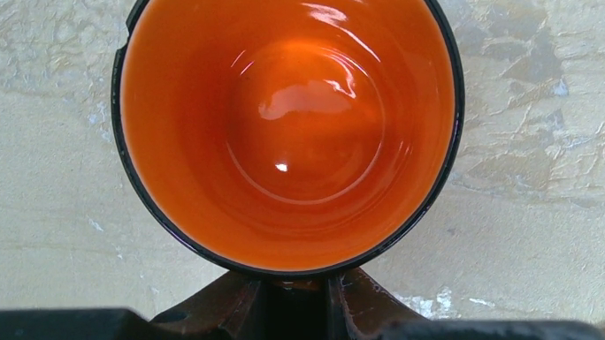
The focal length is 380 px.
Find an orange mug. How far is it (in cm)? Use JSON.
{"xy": [287, 78], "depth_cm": 14.8}
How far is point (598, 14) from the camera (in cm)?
18.2
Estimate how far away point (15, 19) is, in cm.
18.5
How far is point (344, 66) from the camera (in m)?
0.141
